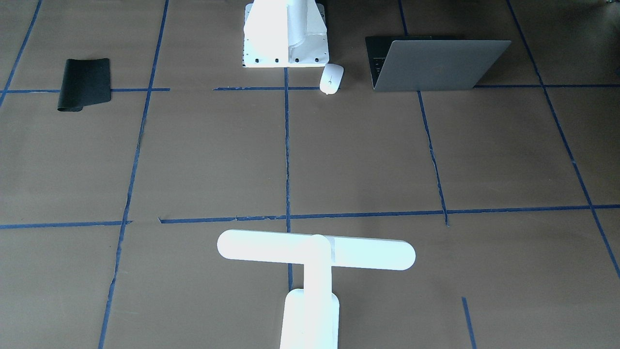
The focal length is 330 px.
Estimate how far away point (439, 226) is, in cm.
84.5
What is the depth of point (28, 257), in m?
0.770
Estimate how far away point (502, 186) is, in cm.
89.4
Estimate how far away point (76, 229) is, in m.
0.802
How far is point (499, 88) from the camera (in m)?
1.031
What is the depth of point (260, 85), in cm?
100.4
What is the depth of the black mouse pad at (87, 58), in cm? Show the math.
Actual size ≈ 11.9 cm
Endpoints: (66, 59), (108, 58)
Size in pixels = √((108 − 66)² + (59 − 58)²) = 42 px
Depth = focal length × actual size ÷ size in pixels = 330 × 11.9 ÷ 42 = 93.5 cm
